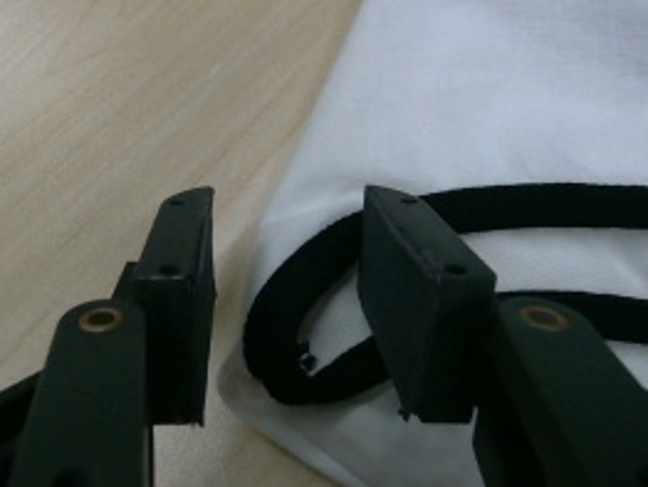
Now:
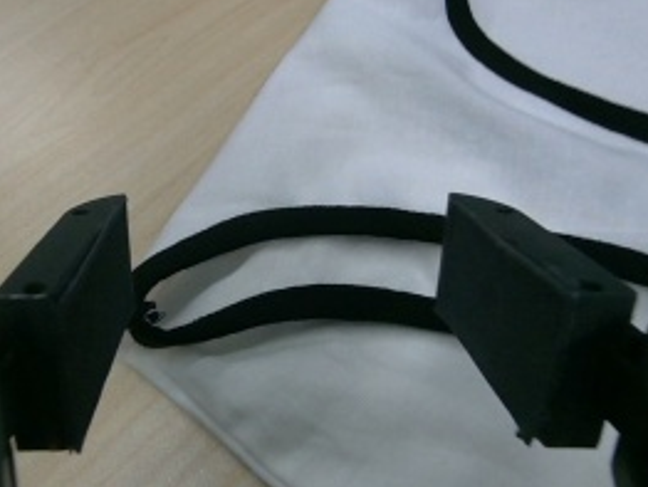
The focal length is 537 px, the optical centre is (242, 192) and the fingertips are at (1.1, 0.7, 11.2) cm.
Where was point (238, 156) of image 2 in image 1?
[345, 121]
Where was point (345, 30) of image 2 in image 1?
out of view
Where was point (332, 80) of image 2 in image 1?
out of view
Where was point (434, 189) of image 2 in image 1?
[621, 146]
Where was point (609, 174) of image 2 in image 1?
out of view
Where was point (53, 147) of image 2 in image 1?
[78, 88]
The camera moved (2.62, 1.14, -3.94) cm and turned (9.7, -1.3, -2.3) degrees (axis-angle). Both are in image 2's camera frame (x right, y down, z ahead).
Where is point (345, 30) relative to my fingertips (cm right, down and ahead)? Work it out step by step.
In image 1: out of view, so can't triangulate
Depth by eye: about 18.3 cm
Right of the camera = (x - centre x) * depth / focal length = (345 - 242) * 18.3 / 537 = 3.5 cm
Down from the camera = (y - centre y) * depth / focal length = (30 - 192) * 18.3 / 537 = -5.5 cm
Offset = (right, down, depth) - fingertips = (3.5, -5.5, 18.3) - (1.1, 0.7, 11.2) = (2.4, -6.2, 7.1) cm
Between the fingers? no
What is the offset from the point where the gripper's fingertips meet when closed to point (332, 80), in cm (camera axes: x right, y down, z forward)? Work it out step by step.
In image 1: out of view, so can't triangulate
Depth by eye: about 17.4 cm
Right of the camera = (x - centre x) * depth / focal length = (332 - 242) * 17.4 / 537 = 2.9 cm
Down from the camera = (y - centre y) * depth / focal length = (80 - 192) * 17.4 / 537 = -3.6 cm
Offset = (right, down, depth) - fingertips = (2.9, -3.6, 17.4) - (1.1, 0.7, 11.2) = (1.8, -4.3, 6.2) cm
Between the fingers? no
